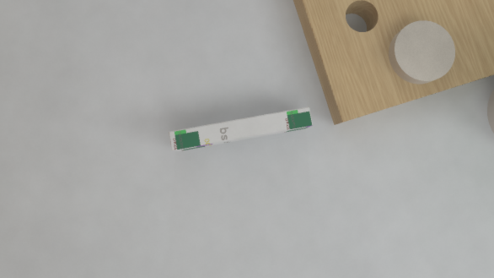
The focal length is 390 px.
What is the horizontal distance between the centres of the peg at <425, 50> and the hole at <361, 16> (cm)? 5.2 centimeters
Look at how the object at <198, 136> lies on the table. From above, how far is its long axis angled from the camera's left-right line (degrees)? 10°
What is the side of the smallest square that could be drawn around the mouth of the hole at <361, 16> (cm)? 2.6 centimeters
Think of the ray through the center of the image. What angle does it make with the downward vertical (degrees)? 2°
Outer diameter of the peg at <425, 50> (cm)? 4.6 centimeters
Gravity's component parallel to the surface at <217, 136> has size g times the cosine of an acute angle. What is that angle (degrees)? 89°
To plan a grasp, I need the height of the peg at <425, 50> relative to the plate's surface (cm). 1.2 centimeters
